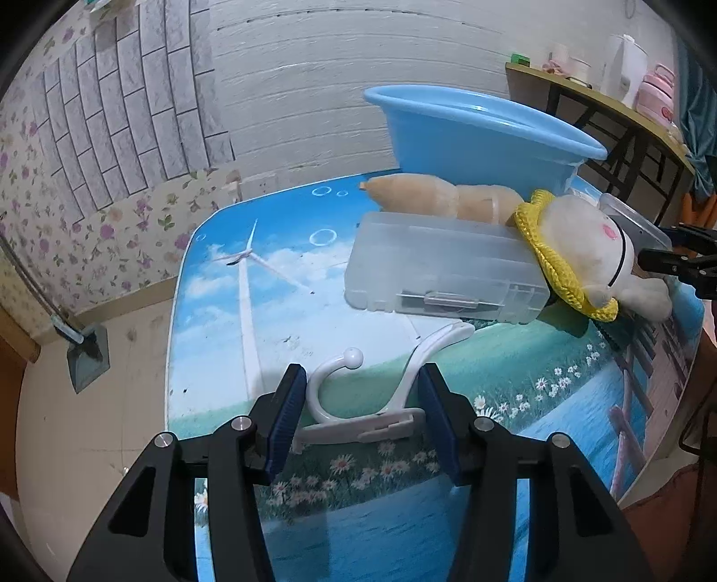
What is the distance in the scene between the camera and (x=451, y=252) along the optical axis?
0.461 feet

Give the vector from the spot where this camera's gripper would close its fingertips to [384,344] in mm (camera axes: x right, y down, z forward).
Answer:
(13, -11, 11)

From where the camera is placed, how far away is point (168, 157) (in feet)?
1.809

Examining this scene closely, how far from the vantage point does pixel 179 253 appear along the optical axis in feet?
2.586

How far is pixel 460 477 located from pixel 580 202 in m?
0.168

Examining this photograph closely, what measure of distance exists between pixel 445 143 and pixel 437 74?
2.322 ft

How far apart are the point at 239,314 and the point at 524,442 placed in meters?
0.160

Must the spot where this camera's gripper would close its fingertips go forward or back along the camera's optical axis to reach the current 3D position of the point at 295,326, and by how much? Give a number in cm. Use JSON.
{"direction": "forward", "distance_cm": 2.2}

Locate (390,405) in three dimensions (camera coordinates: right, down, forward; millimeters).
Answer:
(13, 46, 113)

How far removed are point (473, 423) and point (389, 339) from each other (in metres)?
0.076

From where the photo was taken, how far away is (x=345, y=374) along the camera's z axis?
132 millimetres

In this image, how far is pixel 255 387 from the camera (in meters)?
0.128

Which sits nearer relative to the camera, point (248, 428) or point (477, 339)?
point (248, 428)

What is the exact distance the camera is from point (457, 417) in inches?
3.05

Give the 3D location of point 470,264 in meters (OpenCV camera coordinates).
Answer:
(0.057, -0.018, 0.135)

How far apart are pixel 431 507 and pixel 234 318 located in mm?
148

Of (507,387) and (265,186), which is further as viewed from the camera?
(265,186)

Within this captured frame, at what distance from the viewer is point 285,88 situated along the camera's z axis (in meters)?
0.535

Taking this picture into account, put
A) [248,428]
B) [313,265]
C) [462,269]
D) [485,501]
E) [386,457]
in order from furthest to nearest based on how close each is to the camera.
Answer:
[313,265] → [462,269] → [386,457] → [248,428] → [485,501]

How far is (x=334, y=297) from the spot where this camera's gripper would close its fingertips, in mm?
52

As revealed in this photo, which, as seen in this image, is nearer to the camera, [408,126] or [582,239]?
[582,239]

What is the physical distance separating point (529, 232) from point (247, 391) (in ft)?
0.589

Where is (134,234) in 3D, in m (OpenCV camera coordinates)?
(-0.743, -0.215, 0.662)

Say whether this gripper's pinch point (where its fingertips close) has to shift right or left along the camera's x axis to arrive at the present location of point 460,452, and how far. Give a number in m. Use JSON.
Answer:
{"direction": "right", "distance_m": 0.028}

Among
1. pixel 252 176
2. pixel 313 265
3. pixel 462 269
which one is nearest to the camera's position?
pixel 462 269

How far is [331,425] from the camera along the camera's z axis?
105 mm

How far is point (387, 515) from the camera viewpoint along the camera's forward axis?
8.6cm
